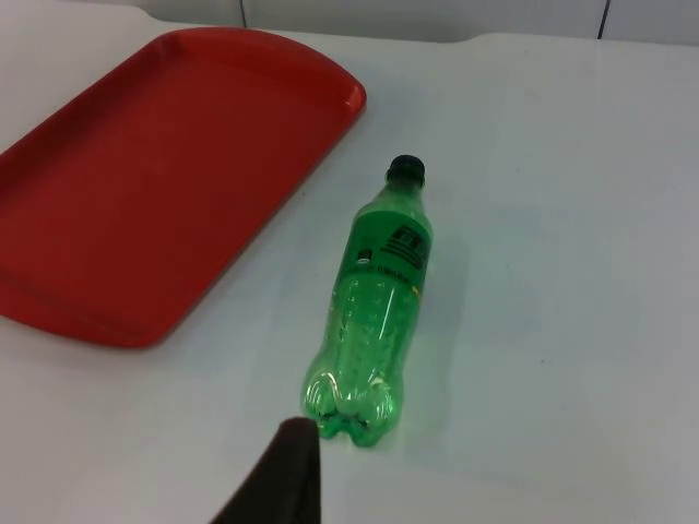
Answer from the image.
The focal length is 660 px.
[request] Hey, which is nearer the camera, the surface at column 66, row 490 or the surface at column 294, row 314?
[reply] The surface at column 66, row 490
[request] Is the surface at column 31, row 282 set back farther from the camera than the surface at column 245, row 25? Write 1 for yes and 0 for no.
[reply] 0
[request] camera-to-surface at column 569, row 246 minus camera-to-surface at column 672, row 471? (Unit: centimetres) No need to be exact.
[reply] 12 cm
